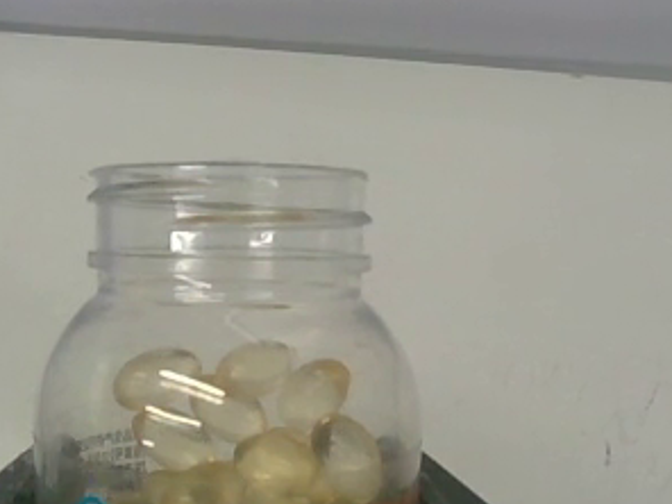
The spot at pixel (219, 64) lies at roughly 785 millimeters from the camera.
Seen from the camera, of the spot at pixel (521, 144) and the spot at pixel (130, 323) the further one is the spot at pixel (521, 144).
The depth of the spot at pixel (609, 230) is 550 millimeters.
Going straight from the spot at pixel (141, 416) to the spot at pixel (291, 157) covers 583 millimeters.
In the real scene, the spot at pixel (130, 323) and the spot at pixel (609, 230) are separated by 487 millimeters, point to point.
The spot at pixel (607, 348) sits 492 millimeters from the camera.
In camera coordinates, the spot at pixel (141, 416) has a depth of 94 millimeters.
